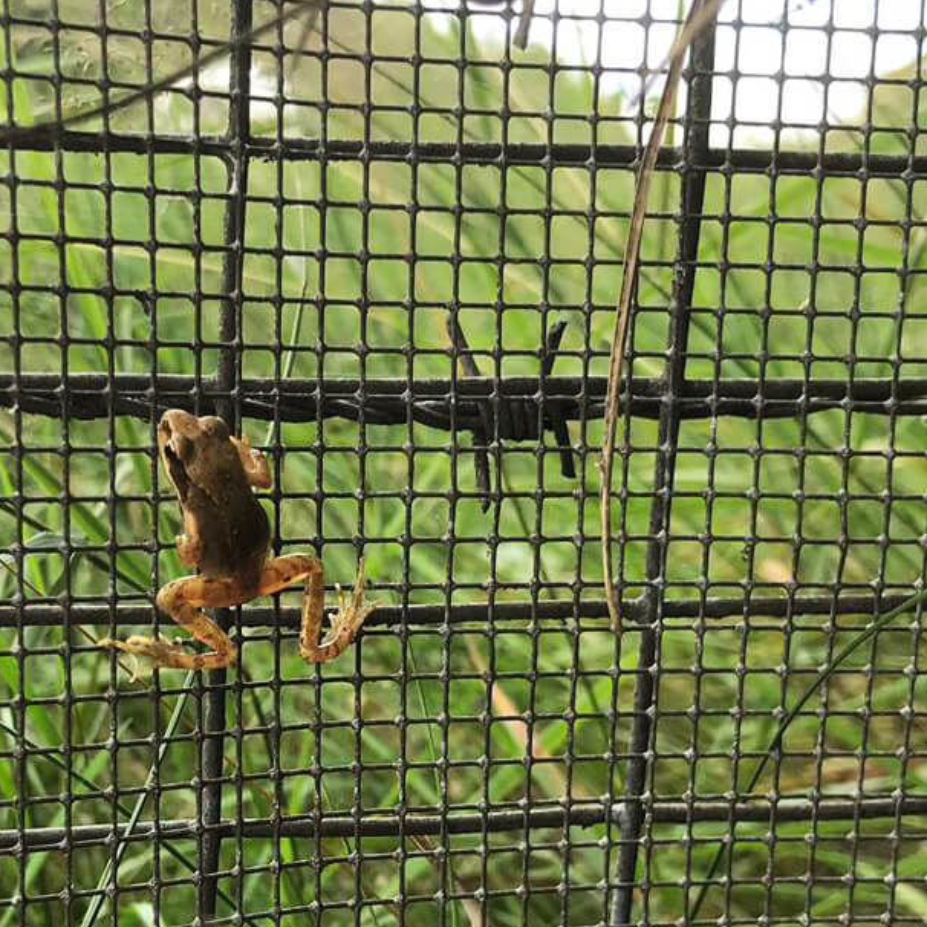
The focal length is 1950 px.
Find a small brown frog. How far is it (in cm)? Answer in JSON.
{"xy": [231, 551], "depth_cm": 40.6}
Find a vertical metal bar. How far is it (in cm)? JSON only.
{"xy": [647, 623], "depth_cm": 41.5}
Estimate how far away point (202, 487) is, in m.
0.403
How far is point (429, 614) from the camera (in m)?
0.404
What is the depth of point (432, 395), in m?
0.400
